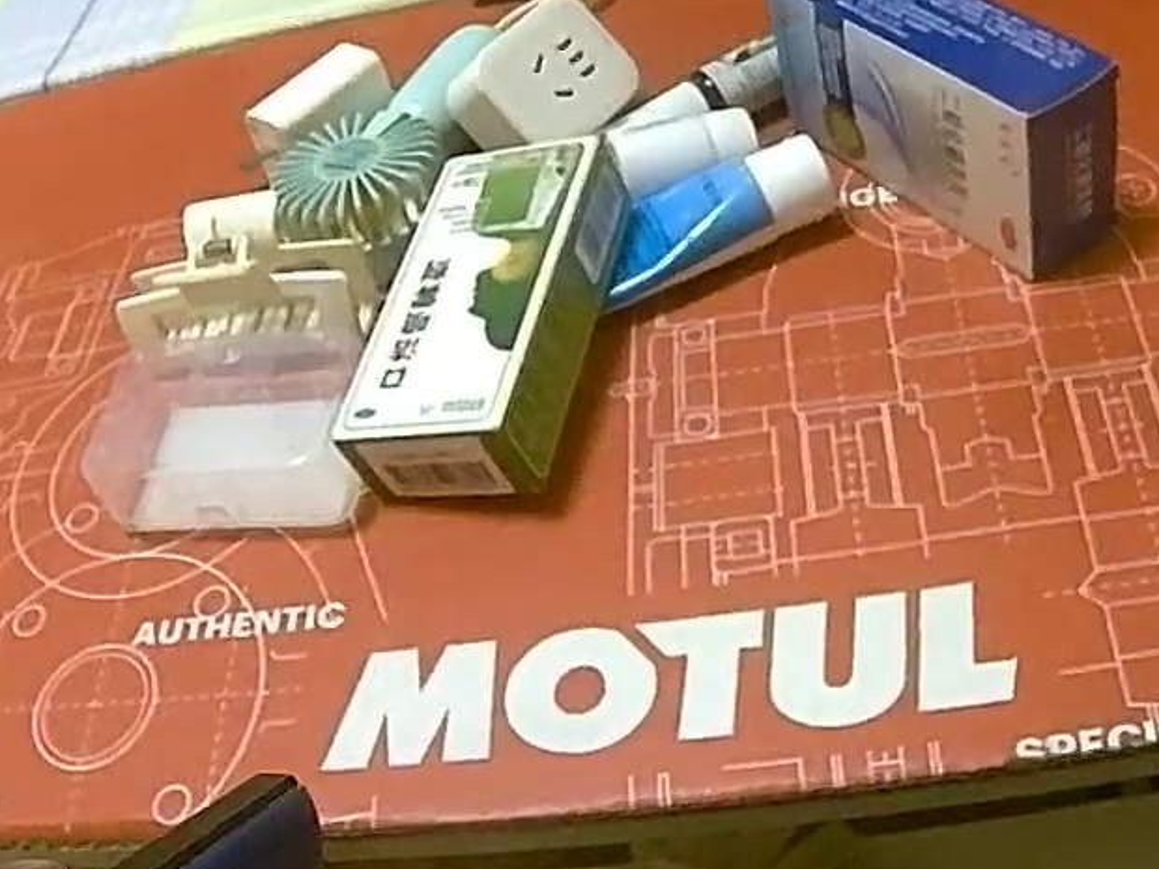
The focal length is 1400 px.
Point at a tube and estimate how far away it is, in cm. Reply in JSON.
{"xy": [782, 187], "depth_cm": 42.8}
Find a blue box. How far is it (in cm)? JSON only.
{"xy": [948, 94], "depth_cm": 39.3}
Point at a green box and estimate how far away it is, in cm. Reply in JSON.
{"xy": [481, 339], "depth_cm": 38.1}
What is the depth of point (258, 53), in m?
0.581
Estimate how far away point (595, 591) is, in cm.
36.7
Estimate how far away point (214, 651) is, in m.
0.369
